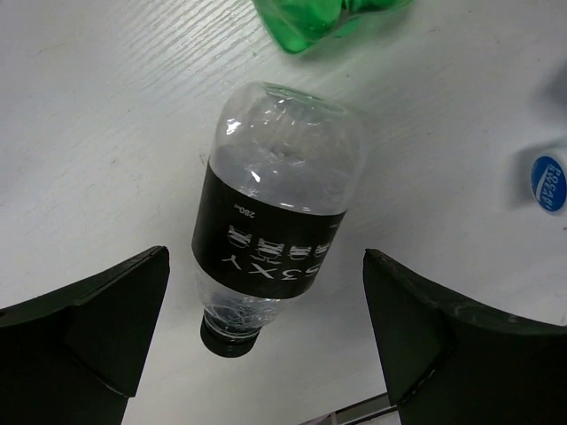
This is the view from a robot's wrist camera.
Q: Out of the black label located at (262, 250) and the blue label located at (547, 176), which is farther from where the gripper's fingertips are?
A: blue label
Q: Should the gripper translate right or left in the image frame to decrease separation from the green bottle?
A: right
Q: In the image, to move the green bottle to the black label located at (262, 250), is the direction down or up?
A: down
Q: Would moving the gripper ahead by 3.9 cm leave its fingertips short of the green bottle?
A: Yes
